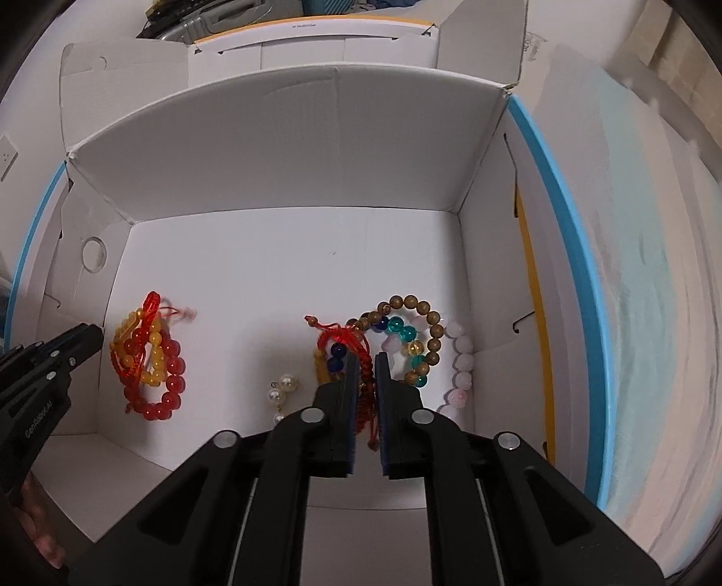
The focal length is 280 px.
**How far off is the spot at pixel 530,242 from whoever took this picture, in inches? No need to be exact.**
4 inches.

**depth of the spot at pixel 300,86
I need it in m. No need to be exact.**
0.11 meters.

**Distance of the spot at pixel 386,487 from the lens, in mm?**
148 millimeters.

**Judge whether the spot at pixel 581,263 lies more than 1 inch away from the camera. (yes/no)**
Yes.

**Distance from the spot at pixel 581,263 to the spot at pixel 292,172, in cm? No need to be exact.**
18 centimeters.

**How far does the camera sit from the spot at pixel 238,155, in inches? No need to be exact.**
6 inches.

